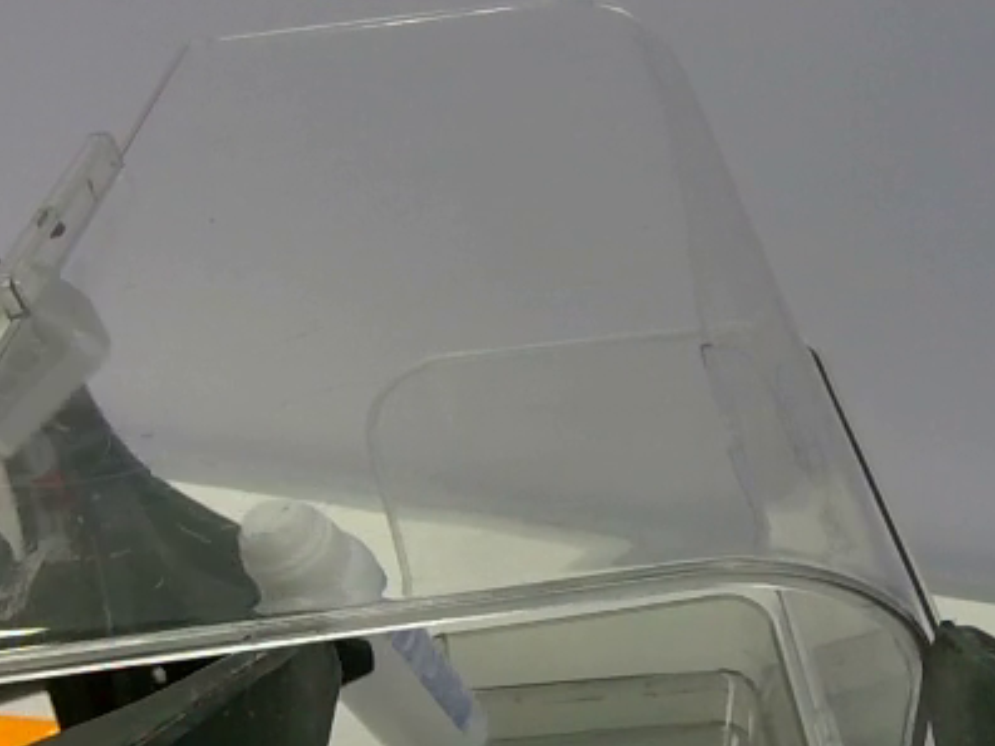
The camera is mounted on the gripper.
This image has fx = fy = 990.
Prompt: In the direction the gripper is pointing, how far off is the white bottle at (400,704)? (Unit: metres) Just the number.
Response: 0.117

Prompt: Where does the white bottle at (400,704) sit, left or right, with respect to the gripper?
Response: left

